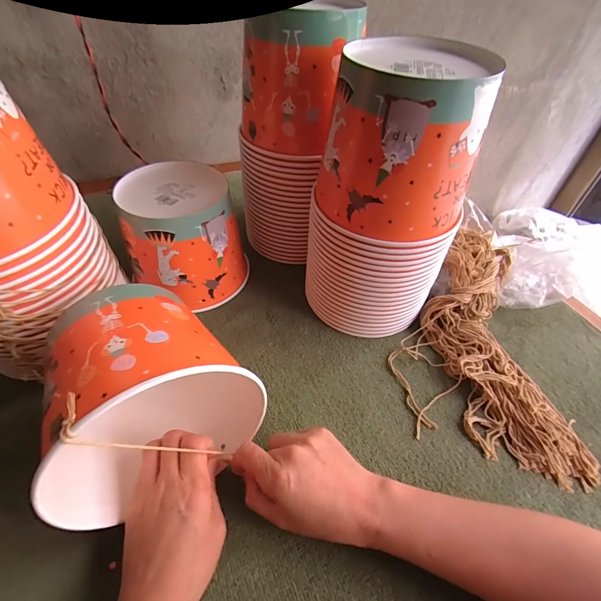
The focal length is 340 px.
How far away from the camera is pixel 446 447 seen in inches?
13.54

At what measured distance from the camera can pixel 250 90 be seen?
0.383 m

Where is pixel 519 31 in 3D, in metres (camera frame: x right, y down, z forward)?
(0.520, -0.638, 0.799)

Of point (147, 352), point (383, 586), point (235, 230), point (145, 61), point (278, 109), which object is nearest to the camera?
point (147, 352)

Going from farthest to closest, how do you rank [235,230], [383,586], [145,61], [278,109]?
[145,61]
[235,230]
[278,109]
[383,586]

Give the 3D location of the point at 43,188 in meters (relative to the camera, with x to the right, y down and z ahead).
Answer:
(-0.218, -0.095, 0.286)

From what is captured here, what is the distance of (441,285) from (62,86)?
0.677 m

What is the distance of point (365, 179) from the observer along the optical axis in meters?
0.297

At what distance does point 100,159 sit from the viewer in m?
0.649

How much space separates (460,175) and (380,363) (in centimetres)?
22.1

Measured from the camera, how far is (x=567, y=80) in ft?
3.213

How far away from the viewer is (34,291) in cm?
30.1

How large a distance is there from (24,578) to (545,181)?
1.648m

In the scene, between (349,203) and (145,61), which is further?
(145,61)

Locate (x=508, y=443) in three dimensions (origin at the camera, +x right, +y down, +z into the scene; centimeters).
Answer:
(21.4, 14.7, 34.7)

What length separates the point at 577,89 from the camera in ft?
3.322

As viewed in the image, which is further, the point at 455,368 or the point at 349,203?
the point at 455,368

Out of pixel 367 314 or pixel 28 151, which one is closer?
pixel 28 151

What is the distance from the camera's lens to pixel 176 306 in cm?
30.5

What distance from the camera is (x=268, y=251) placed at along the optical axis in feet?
1.708

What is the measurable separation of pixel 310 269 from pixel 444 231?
0.170 m

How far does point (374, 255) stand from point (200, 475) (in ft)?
0.854

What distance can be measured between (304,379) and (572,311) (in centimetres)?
39.2
